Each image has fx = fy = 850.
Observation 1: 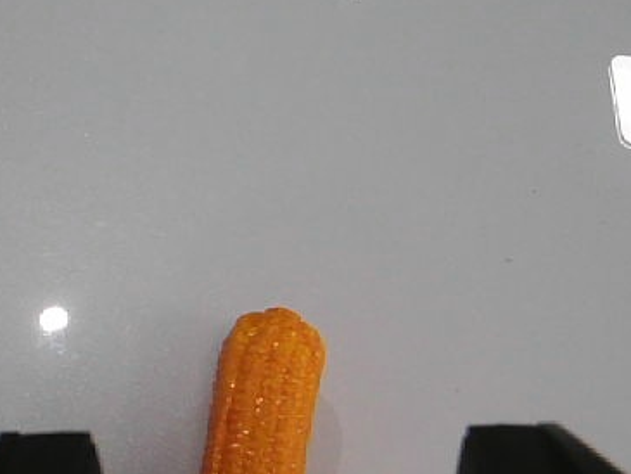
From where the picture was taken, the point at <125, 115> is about 490mm away.
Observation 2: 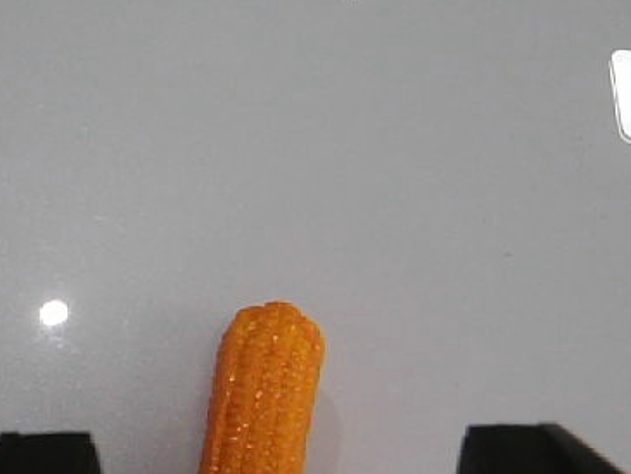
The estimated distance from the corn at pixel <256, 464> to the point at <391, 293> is 134mm.
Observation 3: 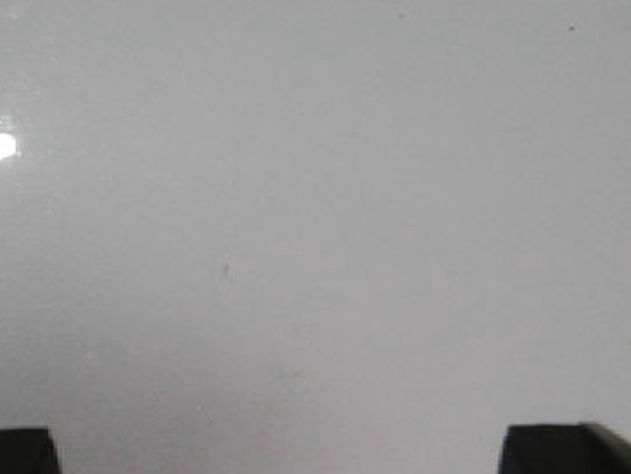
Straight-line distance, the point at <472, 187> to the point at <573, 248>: 59mm.
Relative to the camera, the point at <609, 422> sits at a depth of 410mm.
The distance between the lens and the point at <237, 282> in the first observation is 429mm.
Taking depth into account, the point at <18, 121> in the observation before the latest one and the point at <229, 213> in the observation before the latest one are 135mm apart.
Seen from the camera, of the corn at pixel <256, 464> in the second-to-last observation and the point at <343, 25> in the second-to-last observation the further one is the point at <343, 25> in the second-to-last observation.
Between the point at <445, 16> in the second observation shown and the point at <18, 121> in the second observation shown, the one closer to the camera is the point at <18, 121> in the second observation shown.
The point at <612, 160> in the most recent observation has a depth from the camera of 472mm.
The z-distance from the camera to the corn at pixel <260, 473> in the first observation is 329mm.
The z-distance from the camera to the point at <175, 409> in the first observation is 384mm.
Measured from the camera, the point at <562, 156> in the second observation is 500mm away.
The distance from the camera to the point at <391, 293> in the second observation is 432mm.
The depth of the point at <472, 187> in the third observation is 454mm.
